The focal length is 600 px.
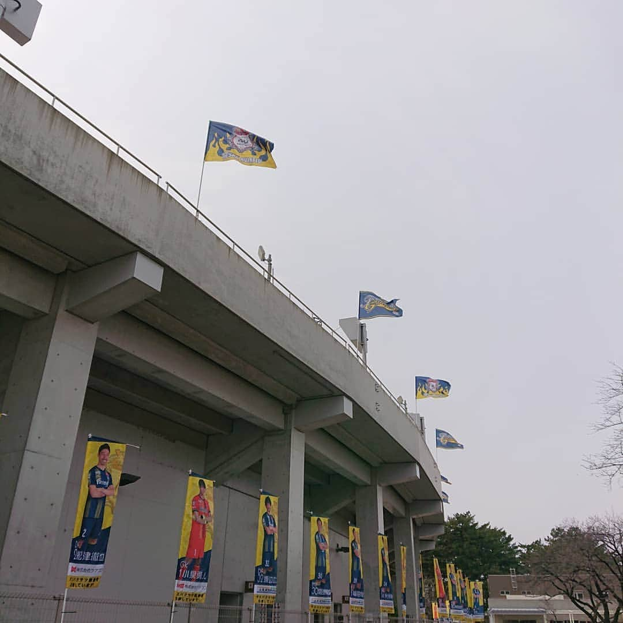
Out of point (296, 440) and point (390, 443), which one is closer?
point (296, 440)

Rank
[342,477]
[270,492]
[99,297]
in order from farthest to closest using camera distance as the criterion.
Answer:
[342,477] > [270,492] > [99,297]

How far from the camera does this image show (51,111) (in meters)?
12.4

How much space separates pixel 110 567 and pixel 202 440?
19.7 feet

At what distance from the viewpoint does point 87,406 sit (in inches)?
752

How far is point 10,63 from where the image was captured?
1232 cm

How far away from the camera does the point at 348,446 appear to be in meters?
27.5

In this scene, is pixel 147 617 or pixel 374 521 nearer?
pixel 147 617

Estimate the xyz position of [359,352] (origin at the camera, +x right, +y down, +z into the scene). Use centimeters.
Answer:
(210, 179, 2641)

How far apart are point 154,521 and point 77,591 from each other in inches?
152

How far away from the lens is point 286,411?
883 inches

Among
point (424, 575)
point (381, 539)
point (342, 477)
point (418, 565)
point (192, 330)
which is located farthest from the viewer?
point (424, 575)

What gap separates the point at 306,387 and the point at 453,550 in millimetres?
60671

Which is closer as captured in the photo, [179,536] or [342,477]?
[179,536]

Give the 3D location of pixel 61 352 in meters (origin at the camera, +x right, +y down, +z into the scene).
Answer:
(-5.80, 0.94, 13.88)

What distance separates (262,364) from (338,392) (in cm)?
349

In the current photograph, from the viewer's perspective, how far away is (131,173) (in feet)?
45.6

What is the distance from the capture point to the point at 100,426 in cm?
1944

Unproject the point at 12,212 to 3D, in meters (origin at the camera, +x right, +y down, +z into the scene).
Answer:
(-6.28, -2.08, 12.57)

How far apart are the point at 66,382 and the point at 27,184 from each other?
180 inches

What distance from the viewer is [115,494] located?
13.5 metres

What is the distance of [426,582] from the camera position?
69375 mm

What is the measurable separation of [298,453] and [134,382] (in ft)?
21.7
